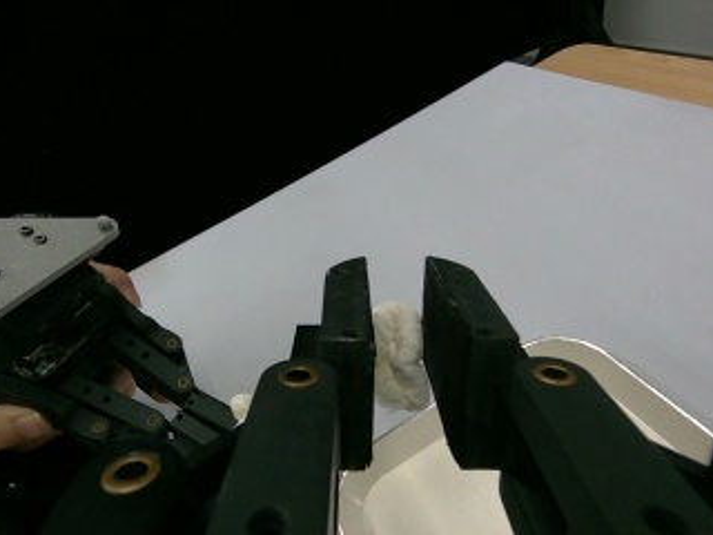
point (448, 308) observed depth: 8.5 cm
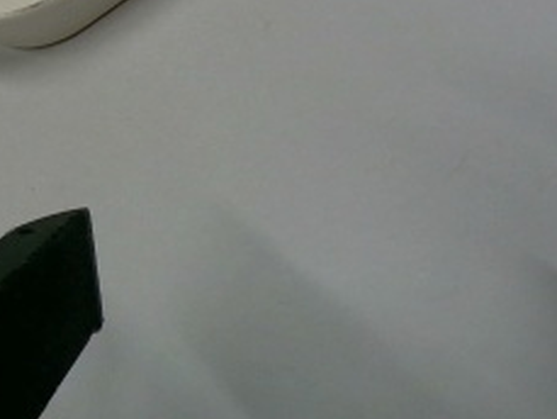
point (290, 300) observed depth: 11.5 cm
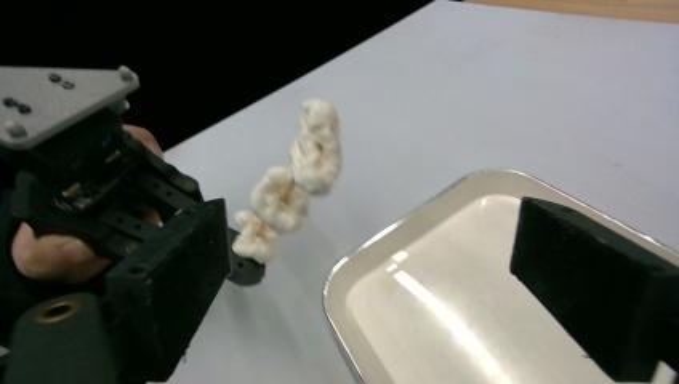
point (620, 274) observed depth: 6.5 cm
